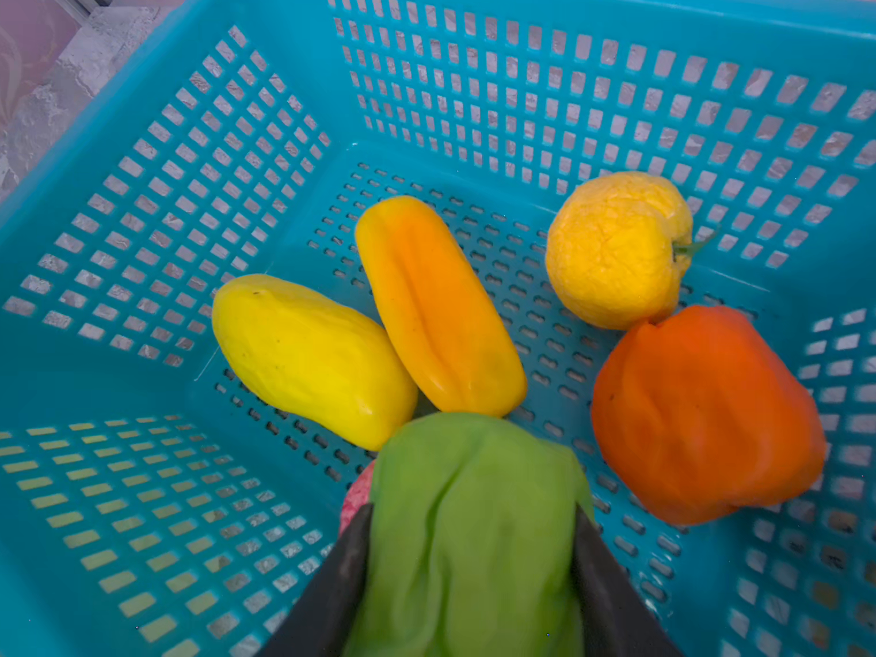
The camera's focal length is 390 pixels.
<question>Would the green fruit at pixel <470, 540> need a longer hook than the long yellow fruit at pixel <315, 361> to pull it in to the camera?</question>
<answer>no</answer>
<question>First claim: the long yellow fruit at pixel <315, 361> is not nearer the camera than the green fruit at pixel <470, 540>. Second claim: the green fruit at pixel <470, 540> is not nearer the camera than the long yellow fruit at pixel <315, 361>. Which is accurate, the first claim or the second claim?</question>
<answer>the first claim</answer>
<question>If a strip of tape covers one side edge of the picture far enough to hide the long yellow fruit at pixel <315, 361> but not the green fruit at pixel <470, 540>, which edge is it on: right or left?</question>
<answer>left</answer>
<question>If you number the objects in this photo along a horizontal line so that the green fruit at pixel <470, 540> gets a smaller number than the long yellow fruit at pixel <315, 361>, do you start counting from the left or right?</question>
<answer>right</answer>
